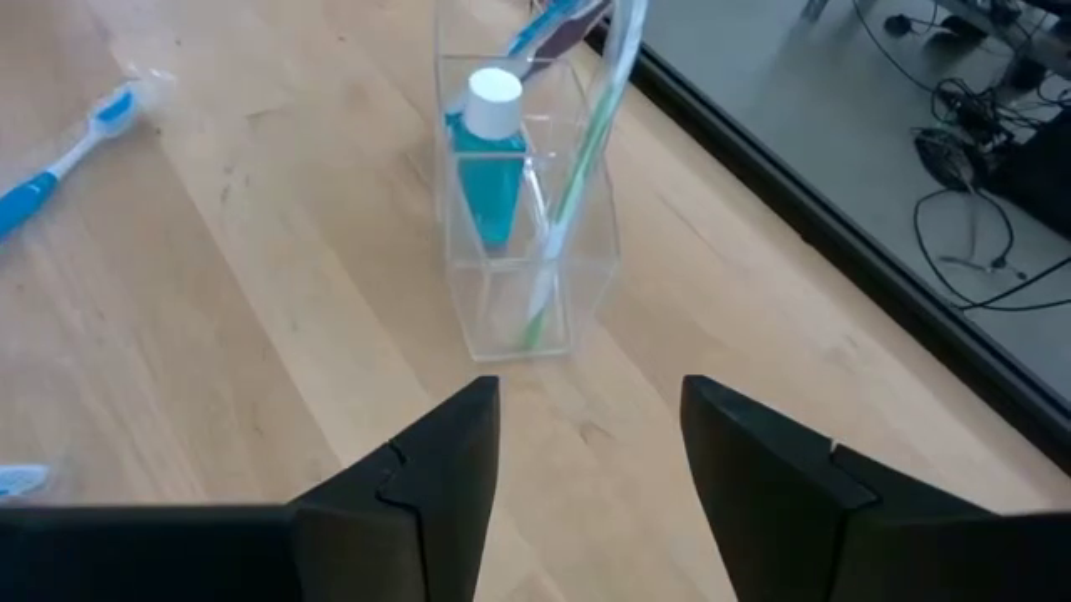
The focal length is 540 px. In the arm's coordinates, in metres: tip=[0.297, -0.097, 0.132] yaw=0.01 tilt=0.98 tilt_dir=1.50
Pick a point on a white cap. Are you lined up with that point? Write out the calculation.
White cap: at (494, 104)
Where the gripper would land if it went straight down: (525, 540)
Offset right in the picture ≈ -0.025 m
Offset up in the picture ≈ 0.146 m
Picture right, in the arm's axes = (cos(yaw), sin(yaw)) = (cos(0.01), sin(0.01)) = (1.000, 0.010)
Picture up, in the arm's axes = (-sin(yaw), cos(yaw)) = (-0.010, 1.000)
Move = offset right · picture right + offset up · picture up = -0.025 · (1.000, 0.010) + 0.146 · (-0.010, 1.000) = (-0.026, 0.146) m
New position = tip + move = (0.297, -0.097) + (-0.026, 0.146) = (0.271, 0.049) m
Length of the move = √((-0.026)² + 0.146²) = 0.148 m
Lined up (within 0.02 m)? 0.148 ≥ 0.02, so no
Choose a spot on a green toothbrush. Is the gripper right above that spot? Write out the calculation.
Green toothbrush: at (576, 184)
Where the gripper would land if it went straight down: (525, 540)
Offset right in the picture ≈ 0.011 m
Offset up in the picture ≈ 0.122 m
Picture right, in the arm's axes = (cos(yaw), sin(yaw)) = (cos(0.01), sin(0.01)) = (1.000, 0.010)
Picture up, in the arm's axes = (-sin(yaw), cos(yaw)) = (-0.010, 1.000)
Move = offset right · picture right + offset up · picture up = 0.011 · (1.000, 0.010) + 0.122 · (-0.010, 1.000) = (0.010, 0.122) m
New position = tip + move = (0.297, -0.097) + (0.010, 0.122) = (0.307, 0.025) m
Length of the move = √(0.010² + 0.122²) = 0.122 m
Lined up (within 0.02 m)? 0.122 ≥ 0.02, so no
